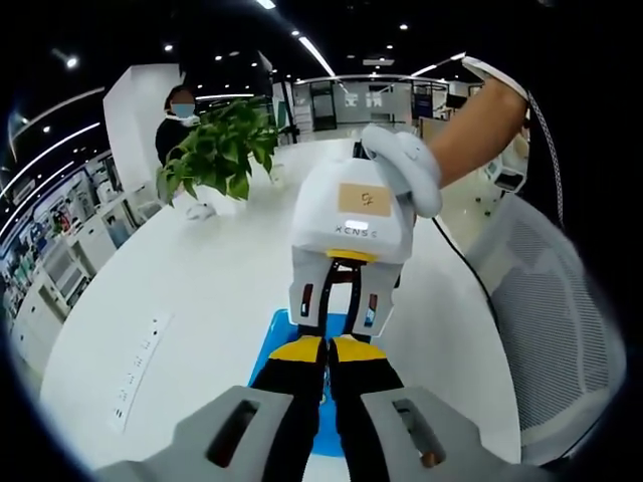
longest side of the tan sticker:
2.6 cm
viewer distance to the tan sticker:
10.1 cm
